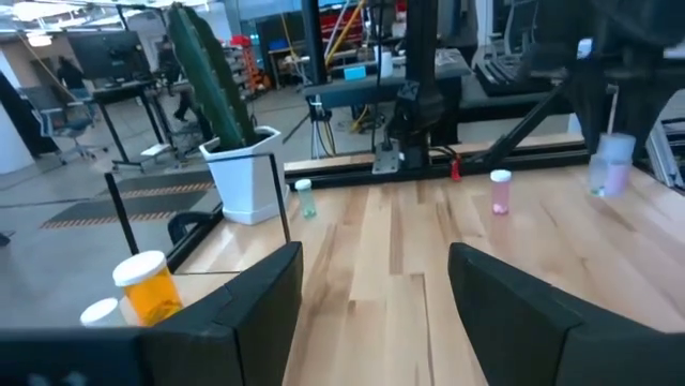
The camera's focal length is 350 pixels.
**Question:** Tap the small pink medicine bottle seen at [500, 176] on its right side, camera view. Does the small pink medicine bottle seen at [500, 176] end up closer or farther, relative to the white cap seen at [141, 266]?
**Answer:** closer

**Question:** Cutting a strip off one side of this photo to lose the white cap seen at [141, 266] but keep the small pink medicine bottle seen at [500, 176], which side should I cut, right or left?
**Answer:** left

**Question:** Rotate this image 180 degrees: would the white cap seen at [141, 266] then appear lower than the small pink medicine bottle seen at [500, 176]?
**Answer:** no

